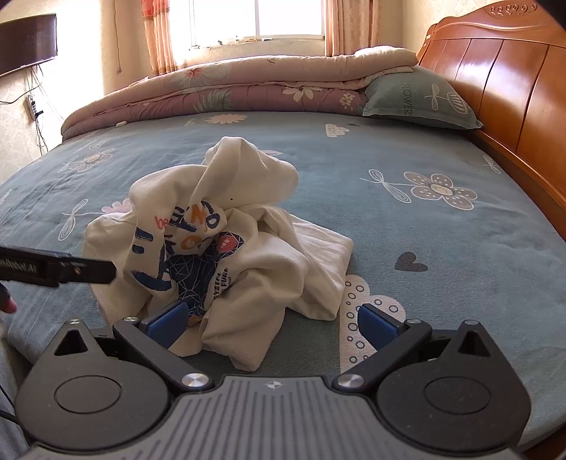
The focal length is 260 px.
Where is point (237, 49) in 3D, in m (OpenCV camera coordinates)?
(-0.356, -1.895, 2.052)

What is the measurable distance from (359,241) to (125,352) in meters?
0.302

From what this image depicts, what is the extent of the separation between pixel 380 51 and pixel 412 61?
0.131 metres

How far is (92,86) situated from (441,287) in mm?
2759

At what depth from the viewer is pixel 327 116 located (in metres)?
0.832

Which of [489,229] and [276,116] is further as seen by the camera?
[276,116]

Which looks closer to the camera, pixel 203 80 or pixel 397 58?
pixel 397 58

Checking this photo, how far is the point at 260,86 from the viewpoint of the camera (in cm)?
90.6

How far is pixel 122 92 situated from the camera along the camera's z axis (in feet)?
3.271

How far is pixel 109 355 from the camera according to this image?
7.4 centimetres

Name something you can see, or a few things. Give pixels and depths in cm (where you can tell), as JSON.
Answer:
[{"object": "folded pink floral quilt", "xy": [230, 92], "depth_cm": 91.8}, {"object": "wooden headboard", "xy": [495, 84]}, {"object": "blue-green sheet", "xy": [406, 226], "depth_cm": 34.4}, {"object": "crumpled white T-shirt", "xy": [247, 255]}, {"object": "grey-green pillow", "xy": [420, 99], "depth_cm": 68.2}]

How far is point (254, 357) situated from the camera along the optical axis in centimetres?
18.6

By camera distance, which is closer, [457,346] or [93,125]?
[457,346]

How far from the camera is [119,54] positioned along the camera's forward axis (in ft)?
5.997

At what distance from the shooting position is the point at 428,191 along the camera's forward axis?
42.5 centimetres

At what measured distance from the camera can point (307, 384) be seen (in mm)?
55

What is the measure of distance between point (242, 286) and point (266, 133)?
1.988ft

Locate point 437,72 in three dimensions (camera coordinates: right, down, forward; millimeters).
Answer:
(830, -869, 936)
